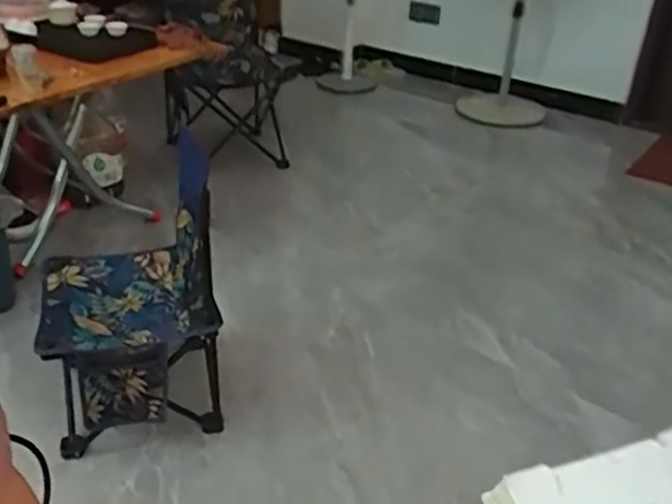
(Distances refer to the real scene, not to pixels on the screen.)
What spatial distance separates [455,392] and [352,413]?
263 millimetres

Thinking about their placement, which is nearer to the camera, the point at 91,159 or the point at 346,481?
the point at 346,481

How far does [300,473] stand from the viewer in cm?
127.0

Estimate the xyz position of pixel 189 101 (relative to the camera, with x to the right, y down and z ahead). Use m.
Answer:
(-0.545, -0.557, 2.572)

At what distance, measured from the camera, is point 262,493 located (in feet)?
4.006

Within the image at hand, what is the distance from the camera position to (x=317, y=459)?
4.592 feet

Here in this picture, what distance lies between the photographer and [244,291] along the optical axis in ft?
6.176

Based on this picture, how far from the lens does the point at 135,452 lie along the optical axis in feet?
4.375

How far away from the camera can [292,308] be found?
6.008 ft

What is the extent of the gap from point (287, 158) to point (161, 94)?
54.9cm

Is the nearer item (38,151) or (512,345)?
(512,345)

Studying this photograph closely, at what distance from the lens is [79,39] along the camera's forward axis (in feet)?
5.984

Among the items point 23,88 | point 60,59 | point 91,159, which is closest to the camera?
point 23,88

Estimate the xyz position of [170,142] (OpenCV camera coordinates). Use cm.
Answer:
(-59.4, -39.6, 249.2)

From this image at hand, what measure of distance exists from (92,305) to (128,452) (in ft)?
0.979

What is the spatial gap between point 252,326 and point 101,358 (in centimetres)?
61.1

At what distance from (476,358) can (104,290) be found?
0.852 meters

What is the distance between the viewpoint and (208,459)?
4.316ft

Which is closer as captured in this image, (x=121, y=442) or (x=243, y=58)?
(x=121, y=442)

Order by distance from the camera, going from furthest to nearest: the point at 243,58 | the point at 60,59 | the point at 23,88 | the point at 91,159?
the point at 243,58, the point at 91,159, the point at 60,59, the point at 23,88

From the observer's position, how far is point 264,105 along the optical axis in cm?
288.5

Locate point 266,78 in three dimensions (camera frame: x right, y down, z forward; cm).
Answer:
(-28.1, -69.8, 280.6)

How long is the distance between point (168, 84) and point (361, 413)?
67.81 inches
